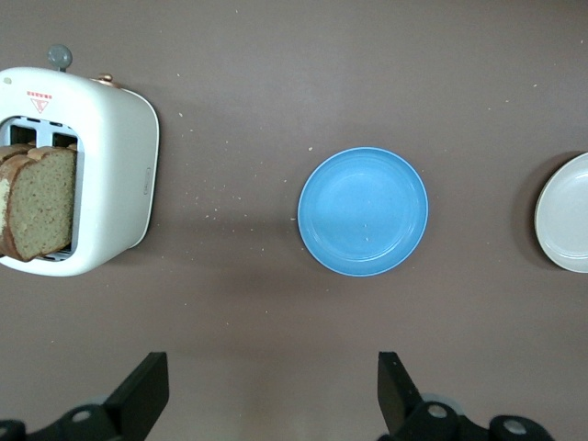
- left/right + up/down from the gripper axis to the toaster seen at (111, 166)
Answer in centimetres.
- left by 19.2 cm / up by 10.5 cm
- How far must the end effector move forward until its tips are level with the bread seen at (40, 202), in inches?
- approx. 7.3 in
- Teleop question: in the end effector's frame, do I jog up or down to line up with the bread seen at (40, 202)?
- up
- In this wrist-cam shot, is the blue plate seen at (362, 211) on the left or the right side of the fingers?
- right
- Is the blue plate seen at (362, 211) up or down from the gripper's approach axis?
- up
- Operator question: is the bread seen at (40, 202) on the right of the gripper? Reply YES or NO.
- NO
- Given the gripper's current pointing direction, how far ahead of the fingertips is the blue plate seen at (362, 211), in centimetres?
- approx. 39.4 cm
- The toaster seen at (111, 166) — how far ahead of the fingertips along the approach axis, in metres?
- approx. 0.232 m
